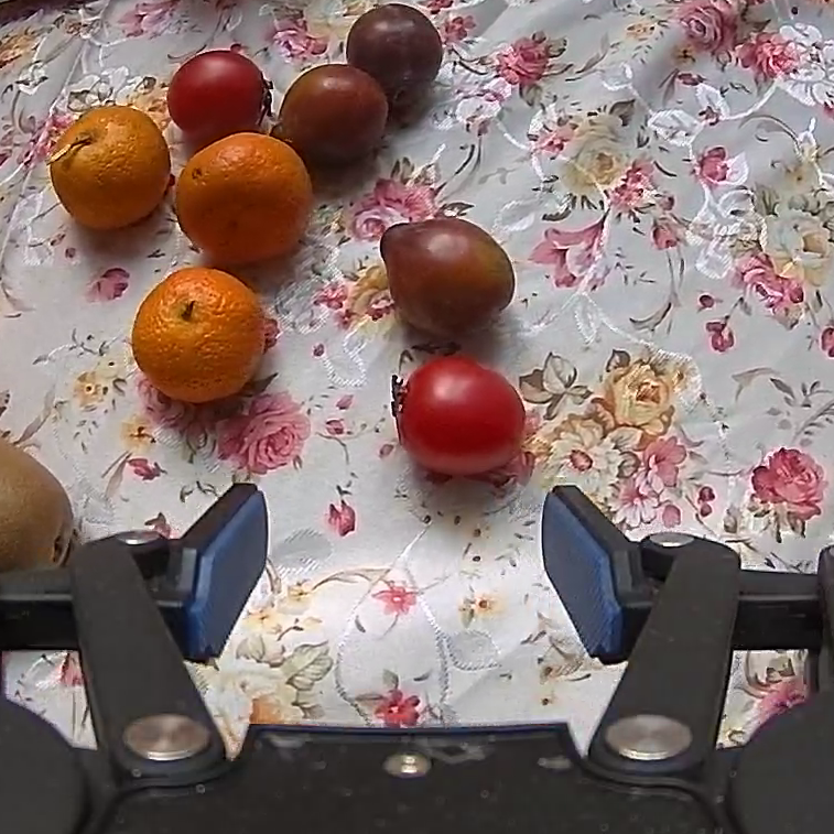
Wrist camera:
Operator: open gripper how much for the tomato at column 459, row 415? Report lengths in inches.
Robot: 1.4 in.
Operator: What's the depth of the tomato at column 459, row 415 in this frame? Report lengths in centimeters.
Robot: 22.1 cm.
